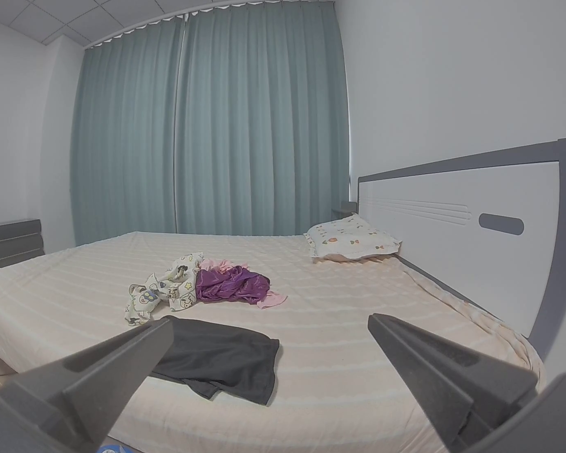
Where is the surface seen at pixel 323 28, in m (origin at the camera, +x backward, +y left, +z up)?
(-1.646, -0.463, 2.021)

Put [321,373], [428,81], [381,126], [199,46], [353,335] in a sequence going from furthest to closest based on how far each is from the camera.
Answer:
[199,46], [381,126], [428,81], [353,335], [321,373]

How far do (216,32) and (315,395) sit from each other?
2.787 m

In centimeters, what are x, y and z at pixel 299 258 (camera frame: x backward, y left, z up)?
(-107.5, -8.6, -16.1)

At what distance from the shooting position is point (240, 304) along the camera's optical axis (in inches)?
24.55

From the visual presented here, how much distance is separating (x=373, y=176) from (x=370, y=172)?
0.060 meters

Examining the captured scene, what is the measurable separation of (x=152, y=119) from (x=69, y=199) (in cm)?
157.7

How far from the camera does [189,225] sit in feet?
6.502

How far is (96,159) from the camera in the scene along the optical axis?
6.097 feet

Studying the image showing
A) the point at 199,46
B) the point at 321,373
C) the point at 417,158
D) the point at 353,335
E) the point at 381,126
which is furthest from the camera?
the point at 199,46

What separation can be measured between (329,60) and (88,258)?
251.0 centimetres

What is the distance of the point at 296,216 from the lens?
78.18 inches

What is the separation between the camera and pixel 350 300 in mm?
648

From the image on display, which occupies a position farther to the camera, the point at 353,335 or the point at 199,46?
the point at 199,46

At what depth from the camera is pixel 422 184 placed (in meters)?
0.797

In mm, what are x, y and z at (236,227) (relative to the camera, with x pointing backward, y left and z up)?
(-1985, 438, -16)

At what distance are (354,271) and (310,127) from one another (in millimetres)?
1460

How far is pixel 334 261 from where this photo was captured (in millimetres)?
1016

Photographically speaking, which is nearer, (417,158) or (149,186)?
(417,158)

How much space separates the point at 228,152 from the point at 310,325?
5.730 ft

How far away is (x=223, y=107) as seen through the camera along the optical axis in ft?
5.890

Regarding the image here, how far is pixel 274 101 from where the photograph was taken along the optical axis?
5.871 feet

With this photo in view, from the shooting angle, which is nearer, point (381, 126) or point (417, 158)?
point (417, 158)
